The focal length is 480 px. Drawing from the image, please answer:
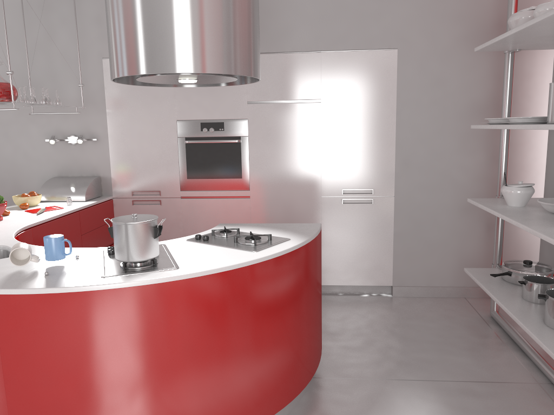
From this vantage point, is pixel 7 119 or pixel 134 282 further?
pixel 7 119

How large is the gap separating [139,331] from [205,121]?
8.04 ft

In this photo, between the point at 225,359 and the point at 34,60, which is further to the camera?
the point at 34,60

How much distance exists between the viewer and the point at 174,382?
6.32ft

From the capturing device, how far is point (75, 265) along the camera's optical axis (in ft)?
6.67

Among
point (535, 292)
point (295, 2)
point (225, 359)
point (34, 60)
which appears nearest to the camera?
point (225, 359)

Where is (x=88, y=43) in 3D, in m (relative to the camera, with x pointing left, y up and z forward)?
(1.55, 1.35, 3.95)

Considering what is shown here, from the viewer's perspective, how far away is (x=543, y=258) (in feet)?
11.4

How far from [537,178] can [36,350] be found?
370 centimetres

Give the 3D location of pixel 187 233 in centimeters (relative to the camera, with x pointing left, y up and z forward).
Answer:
(78, -23, 416)

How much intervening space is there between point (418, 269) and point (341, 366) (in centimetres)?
145

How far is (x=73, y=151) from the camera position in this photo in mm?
4116

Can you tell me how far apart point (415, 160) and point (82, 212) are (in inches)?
104

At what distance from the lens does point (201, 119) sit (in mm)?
3979

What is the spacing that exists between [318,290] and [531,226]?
1150 millimetres

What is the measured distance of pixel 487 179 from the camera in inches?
152

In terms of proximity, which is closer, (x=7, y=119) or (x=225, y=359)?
(x=225, y=359)

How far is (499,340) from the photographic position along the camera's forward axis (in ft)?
10.6

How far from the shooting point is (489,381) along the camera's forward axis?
8.92ft

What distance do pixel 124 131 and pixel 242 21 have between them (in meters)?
2.44

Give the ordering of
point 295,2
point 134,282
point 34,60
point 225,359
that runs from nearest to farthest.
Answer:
point 134,282, point 225,359, point 295,2, point 34,60

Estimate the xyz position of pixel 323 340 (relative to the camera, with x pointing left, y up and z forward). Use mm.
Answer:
(-319, -909, 3271)

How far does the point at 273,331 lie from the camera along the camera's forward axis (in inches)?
87.2
